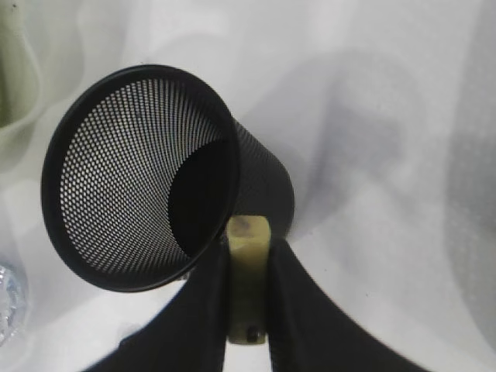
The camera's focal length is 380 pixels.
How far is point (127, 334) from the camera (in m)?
0.240
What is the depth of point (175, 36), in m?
0.264
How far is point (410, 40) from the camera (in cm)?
23.1
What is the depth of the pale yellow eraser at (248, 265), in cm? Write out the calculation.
Physical size ≈ 3.6 cm
Edge pixels: (248, 215), (248, 345)
Size in the image = 345 - 215 = 130 px
Depth = focal length · physical size / size in the image = 380 · 3.6 / 130 = 10.5 cm
